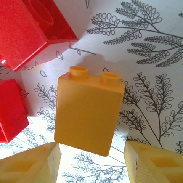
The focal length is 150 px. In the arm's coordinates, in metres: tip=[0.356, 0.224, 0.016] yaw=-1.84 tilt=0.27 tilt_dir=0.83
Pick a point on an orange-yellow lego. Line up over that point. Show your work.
Orange-yellow lego: pixel (88, 112)
Going straight down, the gripper lands at: (94, 143)
Offset right in the picture ≈ 0.002 m
Offset up in the picture ≈ 0.032 m
Picture right, in the arm's axes = (cos(yaw), sin(yaw)) = (cos(-1.84), sin(-1.84)) = (-0.266, -0.964)
Picture up, in the arm's axes = (-sin(yaw), cos(yaw)) = (0.964, -0.266)
Move = offset right · picture right + offset up · picture up = 0.002 · (-0.266, -0.964) + 0.032 · (0.964, -0.266) = (0.030, -0.010) m
Goal = tip + move = (0.356, 0.224) + (0.030, -0.010) = (0.386, 0.214) m
Distance to move = √(0.030² + (-0.010)²) = 0.032 m
Lined up to begin with (within 0.02 m)? 0.032 ≥ 0.02, so no
